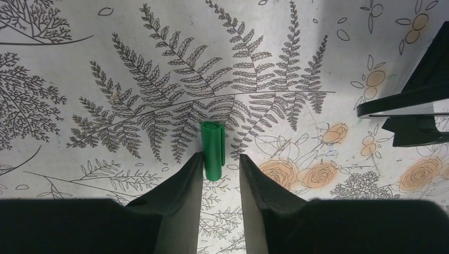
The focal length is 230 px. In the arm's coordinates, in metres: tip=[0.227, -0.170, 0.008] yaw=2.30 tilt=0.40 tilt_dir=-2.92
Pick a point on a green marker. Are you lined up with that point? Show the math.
Green marker: pixel (212, 129)
Spot straight below the gripper: (222, 158)
Offset right in the picture ≈ -0.006 m
Offset up in the picture ≈ 0.024 m
Picture right, in the arm's axes = (cos(yaw), sin(yaw)) = (cos(2.30), sin(2.30)) = (-0.666, 0.746)
Picture up, in the arm's axes = (-sin(yaw), cos(yaw)) = (-0.746, -0.666)
Move = offset right × picture right + offset up × picture up = -0.006 × (-0.666, 0.746) + 0.024 × (-0.746, -0.666) = (-0.014, -0.020) m
Goal = tip + move = (0.227, -0.170) + (-0.014, -0.020) = (0.213, -0.190) m
Distance to move = √((-0.014)² + (-0.020)²) = 0.024 m
Lined up (within 0.02 m)? 0.024 ≥ 0.02, so no
